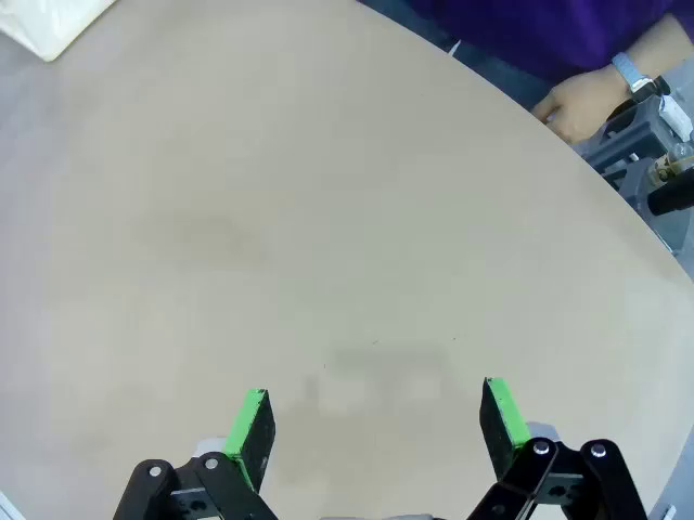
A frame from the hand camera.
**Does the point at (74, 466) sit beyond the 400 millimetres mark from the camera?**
No

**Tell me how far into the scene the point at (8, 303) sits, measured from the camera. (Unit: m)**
0.248 metres

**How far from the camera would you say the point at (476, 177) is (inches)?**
11.9 inches

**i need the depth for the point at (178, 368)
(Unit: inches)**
10.1 inches

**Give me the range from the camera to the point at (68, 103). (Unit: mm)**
286 millimetres

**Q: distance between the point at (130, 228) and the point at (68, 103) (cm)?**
16.3 centimetres

